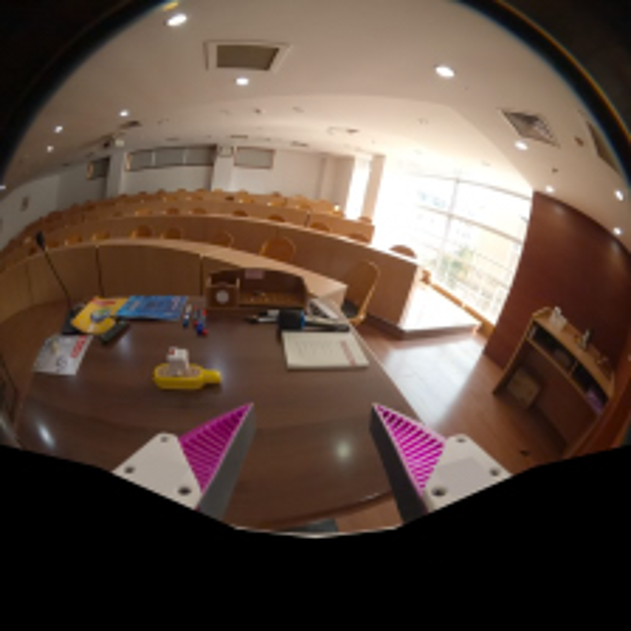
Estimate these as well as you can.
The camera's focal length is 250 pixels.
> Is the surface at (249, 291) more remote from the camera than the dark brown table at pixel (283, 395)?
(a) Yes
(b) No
a
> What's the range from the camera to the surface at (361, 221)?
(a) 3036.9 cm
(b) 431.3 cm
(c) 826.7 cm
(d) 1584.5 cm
b
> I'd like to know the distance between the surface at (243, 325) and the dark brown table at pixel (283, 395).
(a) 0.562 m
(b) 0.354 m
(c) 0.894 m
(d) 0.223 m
b
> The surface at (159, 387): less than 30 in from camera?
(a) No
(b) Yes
b
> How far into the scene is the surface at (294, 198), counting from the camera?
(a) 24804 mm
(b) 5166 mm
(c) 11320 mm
b
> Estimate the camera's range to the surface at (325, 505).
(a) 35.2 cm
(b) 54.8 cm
a
